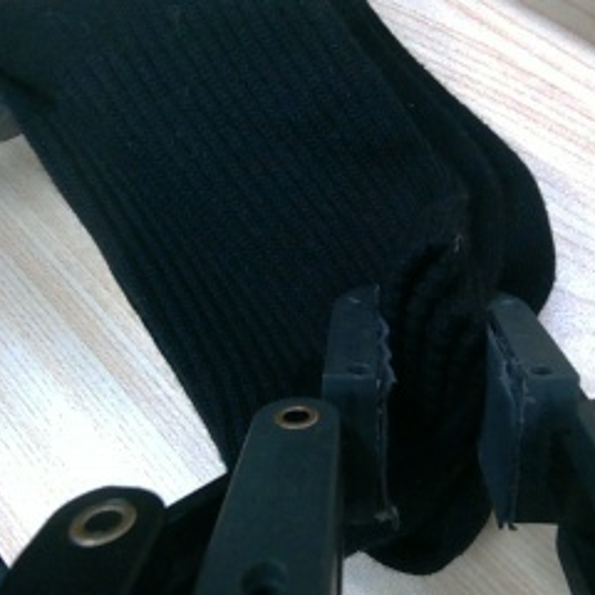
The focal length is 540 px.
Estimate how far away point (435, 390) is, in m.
0.09
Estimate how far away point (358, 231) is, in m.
0.10
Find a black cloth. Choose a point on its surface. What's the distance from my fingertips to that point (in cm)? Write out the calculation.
Where the fingertips would meet: pixel (420, 338), depth ≈ 11.2 cm
Black cloth: pixel (278, 174), depth ≈ 10.5 cm
Forward = object depth - fingertip depth = 10.5 - 11.2 = -0.7 cm
Right of the fingertips ≈ -2.8 cm
Down from the fingertips ≈ -3.2 cm
Distance = √(forward² + right² + down²) = √((-0.7)² + (-2.8)² + (-3.2)²) = 4.3 cm
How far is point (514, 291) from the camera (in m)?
0.11
